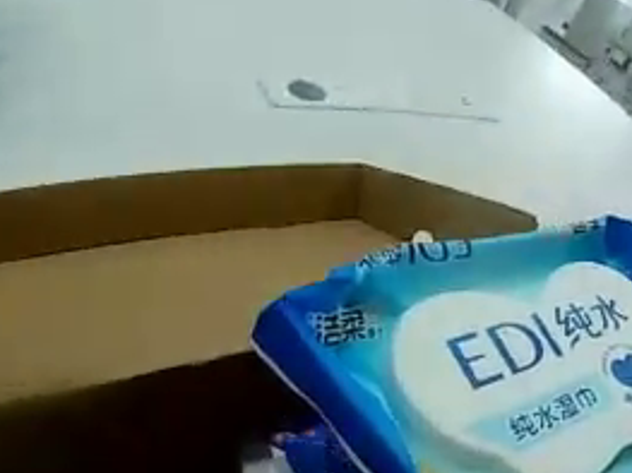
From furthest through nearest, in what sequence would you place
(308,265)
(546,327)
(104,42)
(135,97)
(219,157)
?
(104,42), (135,97), (219,157), (308,265), (546,327)

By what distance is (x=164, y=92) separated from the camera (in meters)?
0.447

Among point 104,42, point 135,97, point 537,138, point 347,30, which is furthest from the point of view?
point 347,30

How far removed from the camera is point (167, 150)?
0.385 metres

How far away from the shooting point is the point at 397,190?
0.320 m

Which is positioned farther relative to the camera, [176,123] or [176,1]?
[176,1]

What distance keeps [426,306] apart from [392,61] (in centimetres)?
55.1

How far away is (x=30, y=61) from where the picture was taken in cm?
44.2

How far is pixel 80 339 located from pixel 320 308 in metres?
0.109

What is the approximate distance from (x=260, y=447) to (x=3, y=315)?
130mm

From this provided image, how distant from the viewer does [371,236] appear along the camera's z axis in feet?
1.046

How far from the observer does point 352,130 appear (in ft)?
1.543

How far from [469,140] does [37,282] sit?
0.443m

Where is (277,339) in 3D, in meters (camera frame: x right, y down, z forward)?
(-0.010, 0.026, 0.129)

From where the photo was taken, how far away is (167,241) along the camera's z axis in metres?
0.293

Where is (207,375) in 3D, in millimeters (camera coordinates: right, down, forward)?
(-39, 48, 172)

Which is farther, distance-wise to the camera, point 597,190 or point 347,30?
point 347,30

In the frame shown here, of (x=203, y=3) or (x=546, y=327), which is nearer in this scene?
(x=546, y=327)

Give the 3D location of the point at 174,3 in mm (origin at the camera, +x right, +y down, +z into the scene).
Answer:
(-201, -306, 607)

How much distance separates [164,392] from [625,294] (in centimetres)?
17.4

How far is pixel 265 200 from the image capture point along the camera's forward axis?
32.4 centimetres

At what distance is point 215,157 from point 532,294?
0.973 feet

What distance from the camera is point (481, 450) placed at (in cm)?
11.1
